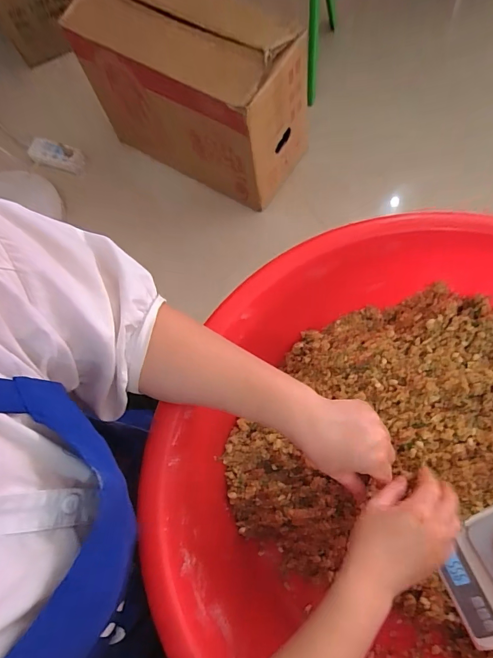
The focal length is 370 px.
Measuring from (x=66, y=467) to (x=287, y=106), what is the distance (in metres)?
1.226

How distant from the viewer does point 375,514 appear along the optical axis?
1.048ft

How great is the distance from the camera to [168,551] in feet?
1.110

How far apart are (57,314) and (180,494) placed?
0.692 feet

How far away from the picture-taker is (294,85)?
122.9 centimetres

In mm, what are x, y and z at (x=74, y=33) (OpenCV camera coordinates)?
(-458, -776, 1357)

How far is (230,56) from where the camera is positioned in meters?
1.122

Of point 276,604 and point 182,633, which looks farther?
point 276,604

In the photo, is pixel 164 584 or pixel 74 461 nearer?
pixel 74 461

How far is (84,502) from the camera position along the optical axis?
0.257 metres

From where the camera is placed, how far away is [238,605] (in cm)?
37.5

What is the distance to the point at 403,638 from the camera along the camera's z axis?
389 mm

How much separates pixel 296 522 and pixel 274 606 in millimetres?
121

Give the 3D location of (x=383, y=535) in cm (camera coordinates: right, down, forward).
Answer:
(12.8, 19.4, 29.6)

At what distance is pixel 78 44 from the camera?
139.0cm

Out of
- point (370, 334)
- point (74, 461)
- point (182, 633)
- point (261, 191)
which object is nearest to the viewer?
point (74, 461)

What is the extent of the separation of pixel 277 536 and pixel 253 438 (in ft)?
0.497

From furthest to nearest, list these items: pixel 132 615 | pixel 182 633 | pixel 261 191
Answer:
1. pixel 261 191
2. pixel 132 615
3. pixel 182 633

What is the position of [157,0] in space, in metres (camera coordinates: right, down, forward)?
(-0.223, -0.864, 1.340)

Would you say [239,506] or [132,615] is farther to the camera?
[239,506]

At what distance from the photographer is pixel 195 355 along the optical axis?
375mm

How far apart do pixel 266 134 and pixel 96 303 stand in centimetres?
101.5

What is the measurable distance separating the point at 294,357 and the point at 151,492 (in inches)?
10.55
